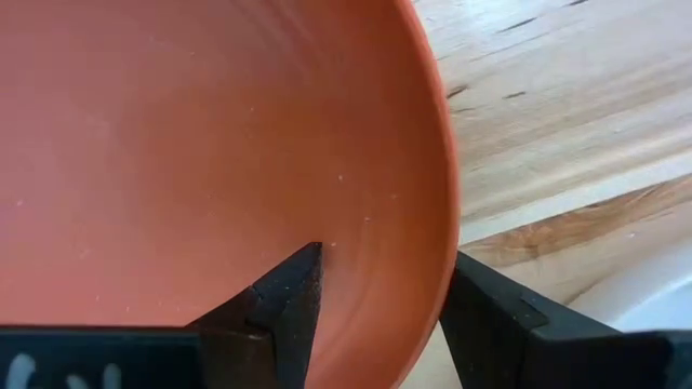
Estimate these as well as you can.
camera to the spot at pixel (614,52) distance pls
(Unit: centimeters) Format: JSON -> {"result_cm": 11.0}
Which is closer: the spot at pixel (349,25), the spot at pixel (506,158)? Format: JSON -> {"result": "spot at pixel (349,25)"}
Work out how far the spot at pixel (296,69) is from the camera's viewpoint. (Unit: centimeters) Format: JSON -> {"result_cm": 9.8}
